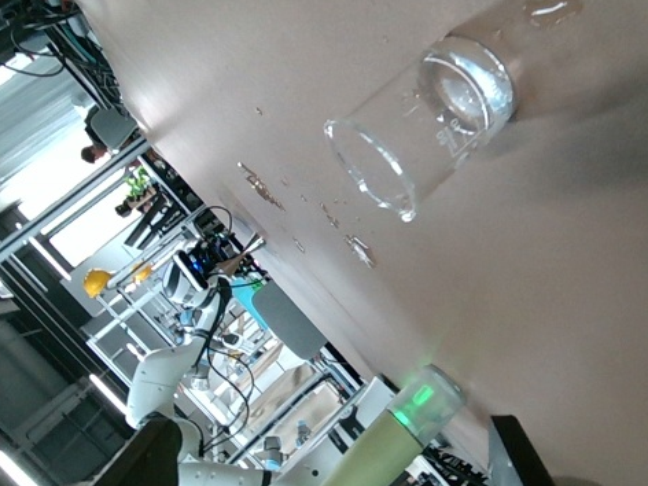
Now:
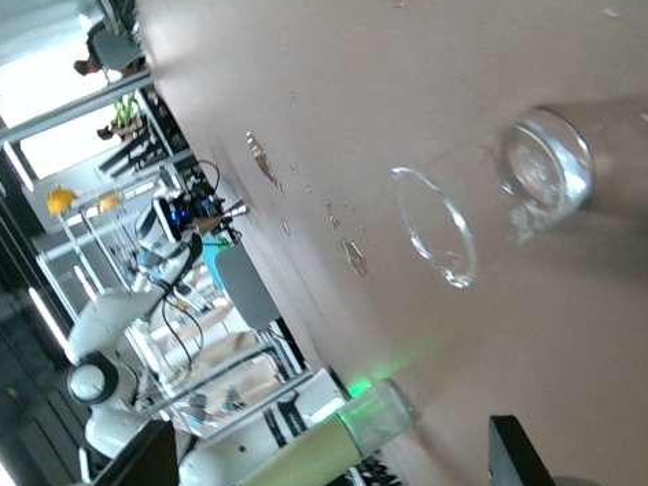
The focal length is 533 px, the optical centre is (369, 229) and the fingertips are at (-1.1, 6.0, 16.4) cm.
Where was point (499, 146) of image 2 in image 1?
[425, 85]
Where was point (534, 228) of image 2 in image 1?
[469, 148]
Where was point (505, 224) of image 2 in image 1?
[437, 150]
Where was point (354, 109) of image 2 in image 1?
[312, 102]
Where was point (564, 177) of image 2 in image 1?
[483, 94]
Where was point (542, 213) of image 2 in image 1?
[476, 133]
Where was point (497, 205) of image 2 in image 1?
[429, 135]
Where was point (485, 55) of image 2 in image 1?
[391, 5]
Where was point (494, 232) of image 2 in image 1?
[428, 160]
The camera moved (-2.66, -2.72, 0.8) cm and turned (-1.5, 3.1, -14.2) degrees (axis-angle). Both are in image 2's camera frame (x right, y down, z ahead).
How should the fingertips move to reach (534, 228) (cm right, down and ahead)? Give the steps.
In image 1: (469, 148)
Lens distortion: small
Without the rotation = (469, 148) rotated by (1.5, -3.1, 14.2) degrees = (458, 158)
Disparity in x = 458 - 534 = -76 px
Pixels from centre = 458 - 369 = 89 px
Depth = (focal length * move right - pixels from centre * move ahead) / disparity = (533 * (-2.66) - 89 * 0.8) / (-76) = (-1417.78 - 71.2) / (-76) = -1488.98 / (-76) = 19.6 cm
Right of the camera = (x - centre x) * depth / focal length = (534 - 369) * 19.6 / 533 = 6.1 cm
Down from the camera = (y - centre y) * depth / focal length = (228 - 229) * 19.6 / 533 = 0.0 cm
Offset = (right, down, depth) - fingertips = (6.1, 0.0, 19.6) - (-1.1, 6.0, 16.4) = (7.2, -6.0, 3.2) cm
Is that point where the fingertips would close? no
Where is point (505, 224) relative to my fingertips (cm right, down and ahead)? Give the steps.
In image 1: (437, 150)
Lens distortion: small
Without the rotation = (437, 150) rotated by (1.5, -3.1, 14.2) degrees = (427, 152)
Disparity in x = 427 - 505 = -78 px
Pixels from centre = 427 - 369 = 58 px
Depth = (focal length * move right - pixels from centre * move ahead) / disparity = (533 * (-2.66) - 58 * 0.8) / (-78) = (-1417.78 - 46.4) / (-78) = -1464.18 / (-78) = 18.8 cm
Right of the camera = (x - centre x) * depth / focal length = (505 - 369) * 18.8 / 533 = 4.8 cm
Down from the camera = (y - centre y) * depth / focal length = (224 - 229) * 18.8 / 533 = -0.2 cm
Offset = (right, down, depth) - fingertips = (4.8, -0.2, 18.8) - (-1.1, 6.0, 16.4) = (5.9, -6.2, 2.4) cm
Is that point where the fingertips would close? no
